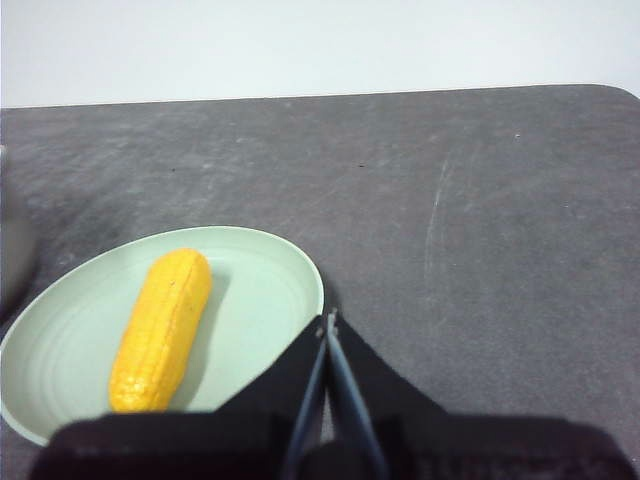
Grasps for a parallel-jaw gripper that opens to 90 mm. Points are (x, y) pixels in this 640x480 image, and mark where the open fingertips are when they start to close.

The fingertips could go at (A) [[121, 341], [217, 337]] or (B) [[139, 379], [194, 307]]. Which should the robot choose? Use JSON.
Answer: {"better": "A", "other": "too_narrow"}

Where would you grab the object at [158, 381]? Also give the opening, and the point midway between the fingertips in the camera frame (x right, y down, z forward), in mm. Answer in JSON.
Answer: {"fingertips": [[112, 342], [225, 342]], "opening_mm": 75, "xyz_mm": [-101, 66, 287]}

